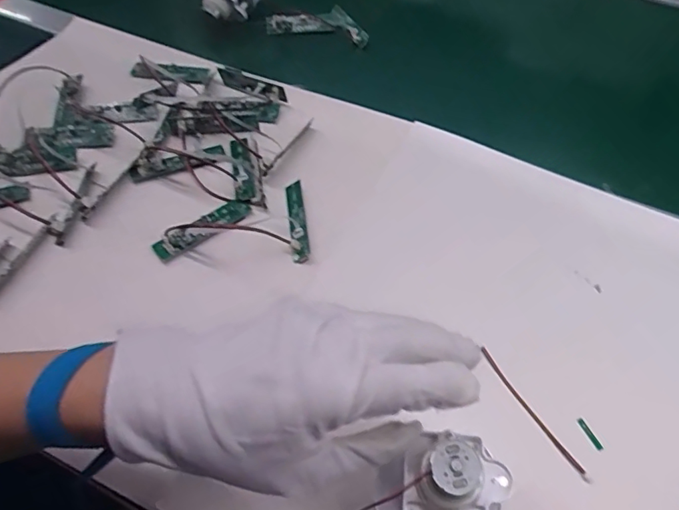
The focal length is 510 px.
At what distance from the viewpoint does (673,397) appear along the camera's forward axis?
0.339 metres

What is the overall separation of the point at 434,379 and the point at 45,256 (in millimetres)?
342

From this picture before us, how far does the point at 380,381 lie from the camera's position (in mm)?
219

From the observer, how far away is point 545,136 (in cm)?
169.3

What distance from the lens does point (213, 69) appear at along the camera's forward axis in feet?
1.811

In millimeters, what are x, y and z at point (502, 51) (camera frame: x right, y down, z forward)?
(511, -635, 1539)

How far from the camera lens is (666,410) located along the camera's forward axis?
334mm

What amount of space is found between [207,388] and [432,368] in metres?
0.098

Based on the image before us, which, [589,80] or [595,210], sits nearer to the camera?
[595,210]

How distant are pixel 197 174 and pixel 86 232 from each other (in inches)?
4.08

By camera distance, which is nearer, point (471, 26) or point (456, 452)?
point (456, 452)

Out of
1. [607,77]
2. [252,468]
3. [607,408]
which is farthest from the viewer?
[607,77]

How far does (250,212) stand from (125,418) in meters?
0.248

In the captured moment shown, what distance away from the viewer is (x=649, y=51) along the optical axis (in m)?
1.285

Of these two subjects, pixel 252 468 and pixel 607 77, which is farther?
pixel 607 77

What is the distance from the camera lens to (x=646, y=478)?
0.309 m

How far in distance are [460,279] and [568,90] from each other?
4.739ft

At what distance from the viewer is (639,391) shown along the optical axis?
344 mm

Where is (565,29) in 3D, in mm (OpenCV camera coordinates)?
(662, -659, 1423)

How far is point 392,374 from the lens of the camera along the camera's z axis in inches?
8.79

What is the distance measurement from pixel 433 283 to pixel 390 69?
4.160 feet

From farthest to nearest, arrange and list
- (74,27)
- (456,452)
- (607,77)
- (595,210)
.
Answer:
(607,77) > (74,27) > (595,210) > (456,452)

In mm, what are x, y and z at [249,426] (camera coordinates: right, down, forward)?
(-35, 68, 213)
